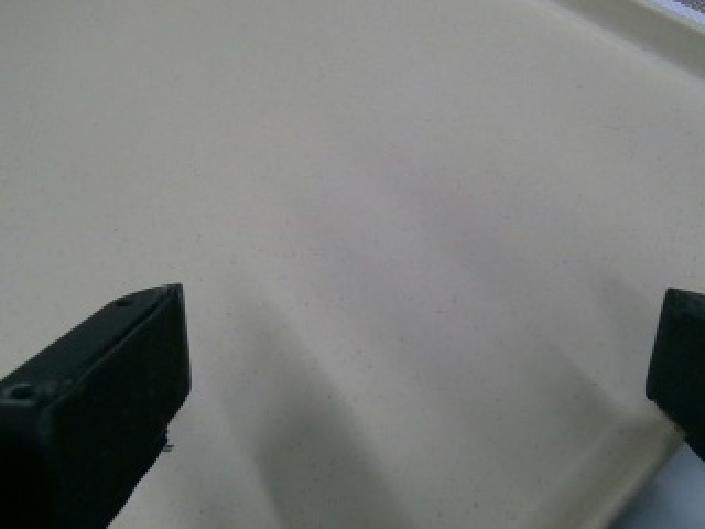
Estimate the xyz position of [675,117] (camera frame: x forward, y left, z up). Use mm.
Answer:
(142, -99, 45)

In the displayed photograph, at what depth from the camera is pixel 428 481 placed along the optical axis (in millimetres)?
103

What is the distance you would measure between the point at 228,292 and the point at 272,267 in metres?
0.013

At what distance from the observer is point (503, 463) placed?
103 mm

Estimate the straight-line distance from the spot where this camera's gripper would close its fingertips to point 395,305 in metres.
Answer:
0.013

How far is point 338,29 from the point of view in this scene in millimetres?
182

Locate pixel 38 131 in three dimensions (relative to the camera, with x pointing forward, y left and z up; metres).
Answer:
(0.173, 0.111, 0.047)

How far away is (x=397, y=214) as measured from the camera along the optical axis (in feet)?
0.451

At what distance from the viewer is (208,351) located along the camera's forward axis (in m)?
0.124

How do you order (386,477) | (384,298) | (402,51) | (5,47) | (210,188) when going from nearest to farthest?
(386,477)
(384,298)
(210,188)
(402,51)
(5,47)

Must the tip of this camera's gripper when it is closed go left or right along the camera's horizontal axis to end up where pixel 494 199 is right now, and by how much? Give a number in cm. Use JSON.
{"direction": "right", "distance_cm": 2.8}

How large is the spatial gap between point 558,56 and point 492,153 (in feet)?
0.164

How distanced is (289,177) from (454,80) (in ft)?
0.216

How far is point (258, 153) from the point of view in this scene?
6.11 inches

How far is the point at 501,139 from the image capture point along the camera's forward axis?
14.6cm

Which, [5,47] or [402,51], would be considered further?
[5,47]

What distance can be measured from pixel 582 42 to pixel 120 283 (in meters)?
0.169

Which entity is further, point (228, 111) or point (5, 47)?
point (5, 47)

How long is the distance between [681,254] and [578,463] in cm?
6.2

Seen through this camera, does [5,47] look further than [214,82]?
Yes

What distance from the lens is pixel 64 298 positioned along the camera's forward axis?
137 millimetres

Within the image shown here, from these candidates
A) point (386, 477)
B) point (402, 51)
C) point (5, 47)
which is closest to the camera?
point (386, 477)

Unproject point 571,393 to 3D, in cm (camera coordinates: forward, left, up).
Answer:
(10.8, -5.1, -3.0)

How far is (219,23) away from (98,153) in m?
0.073

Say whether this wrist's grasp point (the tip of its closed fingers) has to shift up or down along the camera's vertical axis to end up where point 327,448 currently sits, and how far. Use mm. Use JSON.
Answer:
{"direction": "down", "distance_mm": 35}

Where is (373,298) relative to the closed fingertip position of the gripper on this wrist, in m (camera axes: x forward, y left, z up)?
(0.014, 0.007, -0.002)

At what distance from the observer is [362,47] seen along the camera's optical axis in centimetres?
17.5
